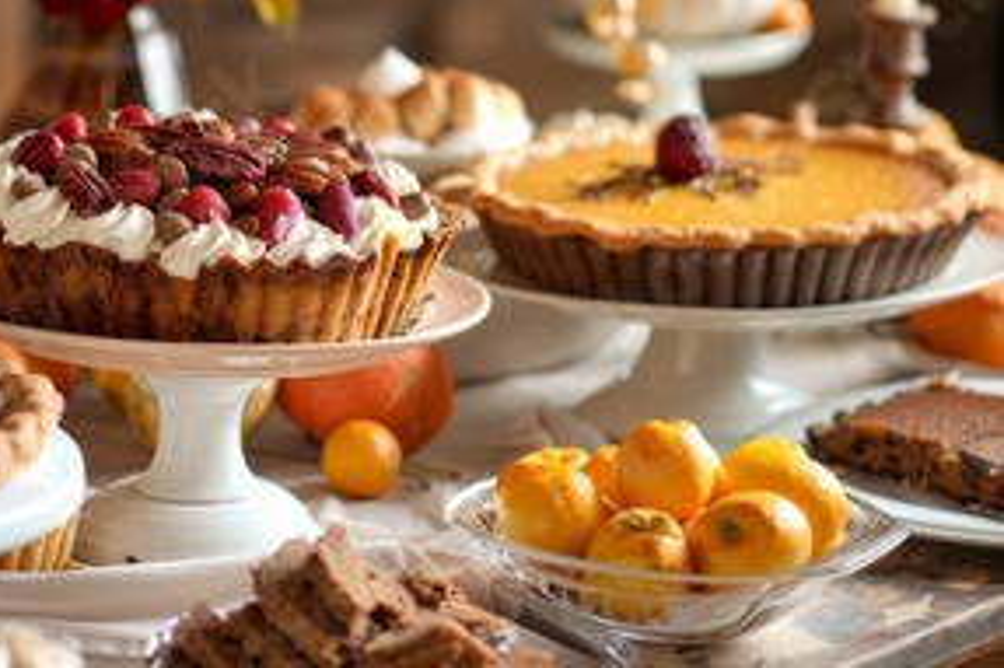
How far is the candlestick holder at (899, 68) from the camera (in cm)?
279.9
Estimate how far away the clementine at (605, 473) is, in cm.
193.4
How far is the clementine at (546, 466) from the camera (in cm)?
192.9
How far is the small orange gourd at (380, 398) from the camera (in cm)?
226.6
